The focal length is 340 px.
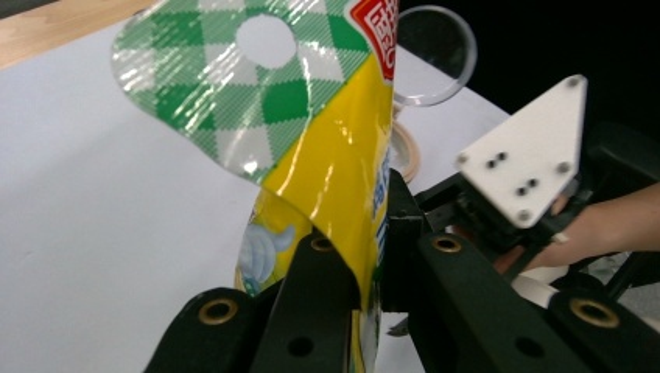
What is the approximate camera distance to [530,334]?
50 mm

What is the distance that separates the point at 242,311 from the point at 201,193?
26.9 centimetres

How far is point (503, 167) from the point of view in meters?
0.181

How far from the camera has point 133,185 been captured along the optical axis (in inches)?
11.43

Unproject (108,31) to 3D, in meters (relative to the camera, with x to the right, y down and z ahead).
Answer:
(-0.248, -0.174, 0.374)

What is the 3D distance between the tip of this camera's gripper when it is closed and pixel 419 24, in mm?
202

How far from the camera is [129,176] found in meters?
0.294

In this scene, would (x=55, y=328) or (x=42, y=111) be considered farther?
(x=42, y=111)

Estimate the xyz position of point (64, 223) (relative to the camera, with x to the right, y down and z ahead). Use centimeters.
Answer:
(-20.5, 2.8, 25.8)

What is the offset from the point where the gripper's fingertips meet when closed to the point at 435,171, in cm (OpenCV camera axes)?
(11.9, -2.0, 30.2)

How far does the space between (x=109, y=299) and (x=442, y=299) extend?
0.261 m

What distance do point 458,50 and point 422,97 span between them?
0.147 ft

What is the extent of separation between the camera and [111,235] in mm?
264

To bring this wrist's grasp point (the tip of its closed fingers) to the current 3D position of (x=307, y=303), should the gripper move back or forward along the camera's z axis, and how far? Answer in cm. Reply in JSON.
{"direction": "back", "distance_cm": 5.3}

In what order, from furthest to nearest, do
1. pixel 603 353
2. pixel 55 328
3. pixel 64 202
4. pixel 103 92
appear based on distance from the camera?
pixel 103 92
pixel 64 202
pixel 55 328
pixel 603 353

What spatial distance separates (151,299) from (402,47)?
27.8 cm

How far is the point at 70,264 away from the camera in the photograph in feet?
0.804

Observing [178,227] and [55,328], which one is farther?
[178,227]

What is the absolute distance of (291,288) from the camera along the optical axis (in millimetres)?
63

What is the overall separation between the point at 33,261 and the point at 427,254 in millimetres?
289

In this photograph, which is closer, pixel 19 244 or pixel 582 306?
pixel 582 306

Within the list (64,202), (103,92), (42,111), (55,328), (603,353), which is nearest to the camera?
(603,353)

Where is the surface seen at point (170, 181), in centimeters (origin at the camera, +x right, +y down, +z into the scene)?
(-14.4, -0.5, 30.3)

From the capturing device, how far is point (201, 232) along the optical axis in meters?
0.288

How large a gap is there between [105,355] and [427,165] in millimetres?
360

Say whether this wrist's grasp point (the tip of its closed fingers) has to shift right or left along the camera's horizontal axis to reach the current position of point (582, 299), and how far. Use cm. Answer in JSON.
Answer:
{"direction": "right", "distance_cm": 3.5}

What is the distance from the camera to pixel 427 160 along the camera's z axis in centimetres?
42.0
